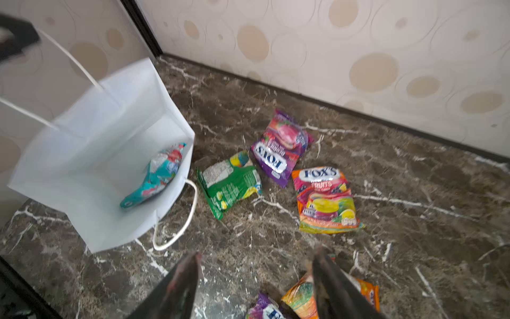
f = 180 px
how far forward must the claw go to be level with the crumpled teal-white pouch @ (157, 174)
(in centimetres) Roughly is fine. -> About 21 centimetres along the axis.
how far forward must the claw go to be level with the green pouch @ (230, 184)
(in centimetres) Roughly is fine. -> About 28 centimetres along the axis.
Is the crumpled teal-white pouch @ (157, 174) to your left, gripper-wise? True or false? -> True.
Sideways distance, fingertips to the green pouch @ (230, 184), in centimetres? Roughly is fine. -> Estimate: 6 centimetres left.
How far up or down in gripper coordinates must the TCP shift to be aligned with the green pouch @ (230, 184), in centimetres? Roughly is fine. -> The TCP, moving up or down in the gripper's own frame to center on the green pouch @ (230, 184), needs to go 15 centimetres down.
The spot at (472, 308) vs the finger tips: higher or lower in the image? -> The spot at (472, 308) is lower in the image.
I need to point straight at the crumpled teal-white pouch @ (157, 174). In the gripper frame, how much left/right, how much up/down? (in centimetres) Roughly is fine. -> The gripper should go 17 centimetres left and 8 centimetres down.
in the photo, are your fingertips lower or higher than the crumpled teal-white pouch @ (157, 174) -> In the photo, the fingertips appear lower than the crumpled teal-white pouch @ (157, 174).
